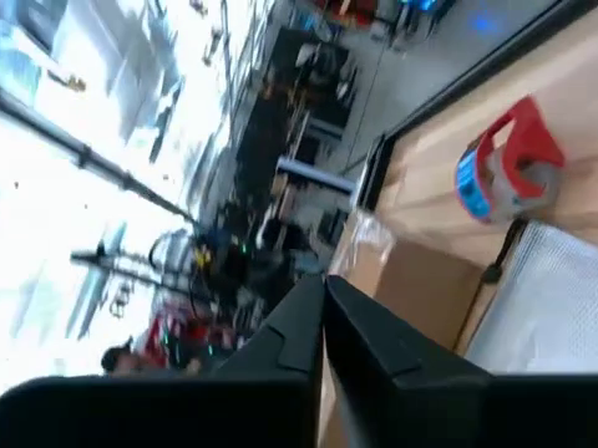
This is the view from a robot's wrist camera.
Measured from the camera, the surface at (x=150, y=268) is 3.5 m away.
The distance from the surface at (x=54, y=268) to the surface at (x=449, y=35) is 3.9 m.
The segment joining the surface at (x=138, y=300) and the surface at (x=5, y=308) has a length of 1.0 m.
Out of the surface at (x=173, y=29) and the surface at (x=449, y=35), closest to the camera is the surface at (x=449, y=35).
